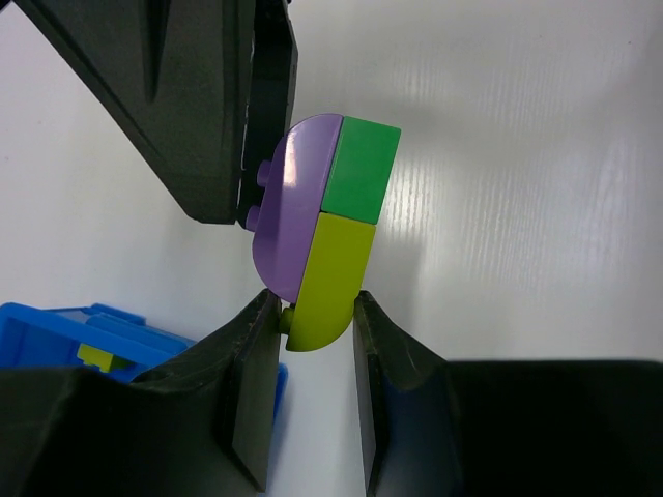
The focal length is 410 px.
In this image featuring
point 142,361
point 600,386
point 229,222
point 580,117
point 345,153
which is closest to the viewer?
point 600,386

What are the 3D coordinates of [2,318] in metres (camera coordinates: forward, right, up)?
(0.279, -0.231, -0.048)

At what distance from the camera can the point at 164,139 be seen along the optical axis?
0.099 meters

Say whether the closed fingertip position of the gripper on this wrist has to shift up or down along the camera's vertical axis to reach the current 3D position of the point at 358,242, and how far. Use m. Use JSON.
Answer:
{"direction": "up", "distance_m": 0.021}

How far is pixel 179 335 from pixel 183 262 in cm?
6.2

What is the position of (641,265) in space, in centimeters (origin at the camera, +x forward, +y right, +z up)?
(27.3, 20.8, -1.1)

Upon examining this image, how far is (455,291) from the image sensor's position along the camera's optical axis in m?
0.298

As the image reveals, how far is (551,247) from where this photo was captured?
0.938 feet

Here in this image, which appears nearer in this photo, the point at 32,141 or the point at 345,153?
the point at 345,153

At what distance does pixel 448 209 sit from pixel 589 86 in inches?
5.24

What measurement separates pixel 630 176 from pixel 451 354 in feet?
0.578

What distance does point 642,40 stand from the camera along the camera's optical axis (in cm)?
28.4

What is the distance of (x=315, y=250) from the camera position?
0.130 metres

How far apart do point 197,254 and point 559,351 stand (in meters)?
0.288

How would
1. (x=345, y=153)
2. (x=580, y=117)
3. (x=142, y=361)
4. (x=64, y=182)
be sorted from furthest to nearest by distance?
(x=64, y=182) → (x=580, y=117) → (x=142, y=361) → (x=345, y=153)

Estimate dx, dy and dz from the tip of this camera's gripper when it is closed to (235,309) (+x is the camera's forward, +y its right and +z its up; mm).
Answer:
(183, -75, -31)

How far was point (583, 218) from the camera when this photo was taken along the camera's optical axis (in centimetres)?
28.3

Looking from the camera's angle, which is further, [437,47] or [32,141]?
[32,141]

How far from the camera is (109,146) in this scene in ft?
1.217

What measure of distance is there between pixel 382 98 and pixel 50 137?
1.046 feet

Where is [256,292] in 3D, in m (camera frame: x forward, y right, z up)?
(0.330, -0.064, -0.035)

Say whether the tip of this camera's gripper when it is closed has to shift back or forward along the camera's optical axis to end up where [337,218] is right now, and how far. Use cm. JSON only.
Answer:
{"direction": "back", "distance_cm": 1.9}

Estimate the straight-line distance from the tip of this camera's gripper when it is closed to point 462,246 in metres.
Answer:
0.181

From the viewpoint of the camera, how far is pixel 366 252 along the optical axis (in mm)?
131

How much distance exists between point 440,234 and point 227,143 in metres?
0.230

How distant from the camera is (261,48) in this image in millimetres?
160

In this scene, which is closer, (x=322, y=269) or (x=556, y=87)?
(x=322, y=269)
